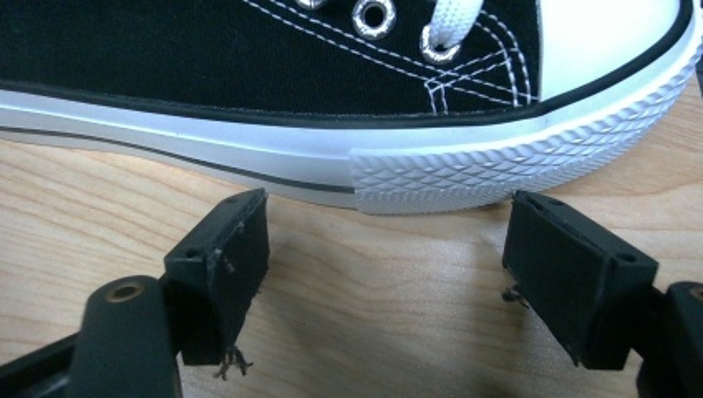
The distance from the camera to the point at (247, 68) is 0.090 m.
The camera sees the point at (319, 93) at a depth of 0.089 m.
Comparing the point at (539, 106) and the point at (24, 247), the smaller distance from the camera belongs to the point at (539, 106).
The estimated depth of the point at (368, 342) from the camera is 0.096 m.
